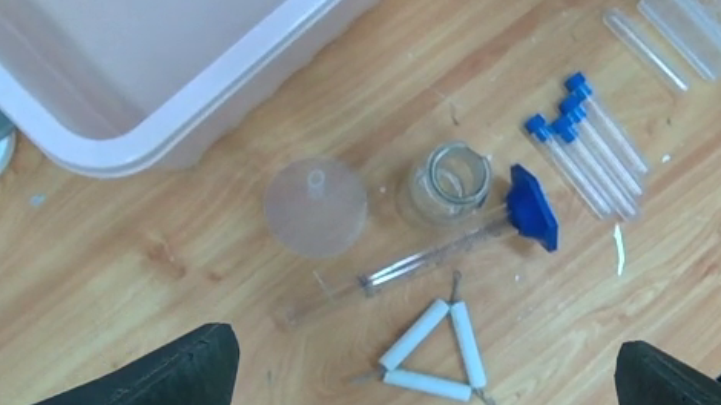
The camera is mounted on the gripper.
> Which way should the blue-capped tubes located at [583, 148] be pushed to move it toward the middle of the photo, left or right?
left
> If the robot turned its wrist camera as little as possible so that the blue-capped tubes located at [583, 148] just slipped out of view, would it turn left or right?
left
